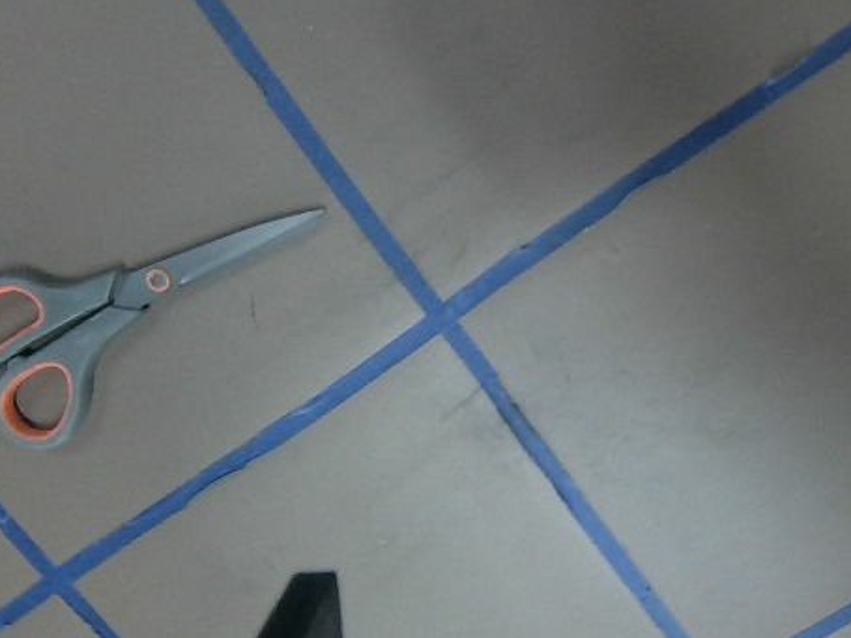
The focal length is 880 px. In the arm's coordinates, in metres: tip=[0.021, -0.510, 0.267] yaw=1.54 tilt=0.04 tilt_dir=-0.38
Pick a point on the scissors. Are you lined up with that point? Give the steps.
Scissors: pixel (66, 319)
Going straight down, the gripper lands at: (585, 321)
Offset right in the image ≈ -0.238 m
Offset up in the image ≈ 0.006 m
Image right, in the arm's axes = (cos(yaw), sin(yaw)) = (cos(1.54), sin(1.54)) = (0.031, 1.000)
Image up, in the arm's axes = (-sin(yaw), cos(yaw)) = (-1.000, 0.031)
Move = offset right × image right + offset up × image up = -0.238 × (0.031, 1.000) + 0.006 × (-1.000, 0.031) = (-0.013, -0.238) m
Target = tip + move = (0.021, -0.510) + (-0.013, -0.238) = (0.008, -0.748) m
Distance to move = √((-0.013)² + (-0.238)²) = 0.238 m
Lined up (within 0.02 m)? 0.238 ≥ 0.02, so no
